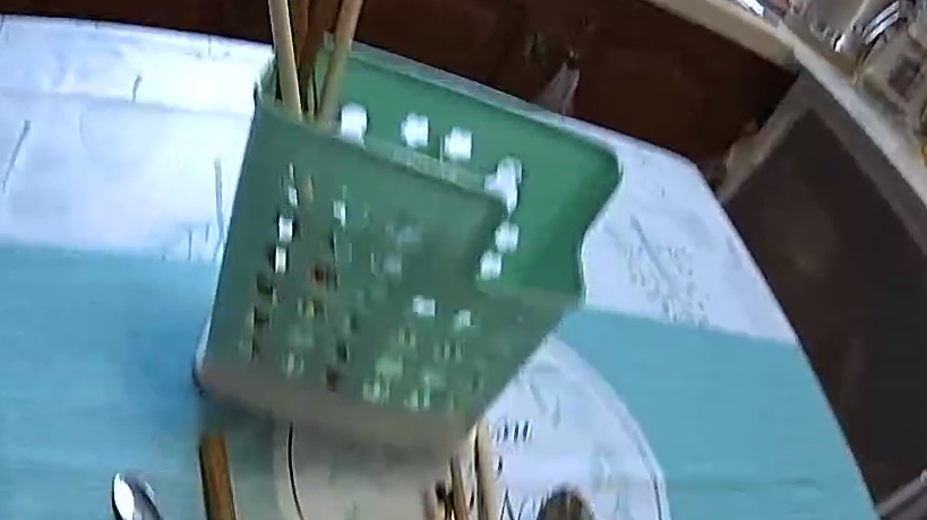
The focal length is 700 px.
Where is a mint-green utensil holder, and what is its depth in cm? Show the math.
Location: (398, 263)
Endpoints: (233, 205), (567, 309)
Size in the image = √((567 - 233)² + (309 - 205)²) = 350 px
Real size ≈ 12.0 cm
Distance = focal length × real size / size in the image = 700 × 12.0 / 350 = 24.0 cm
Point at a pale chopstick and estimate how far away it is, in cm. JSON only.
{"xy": [292, 80], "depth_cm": 20.9}
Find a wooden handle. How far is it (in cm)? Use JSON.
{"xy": [216, 478], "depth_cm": 26.2}
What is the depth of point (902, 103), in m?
0.810
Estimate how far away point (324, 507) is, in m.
0.277
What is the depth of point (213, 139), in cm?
39.9
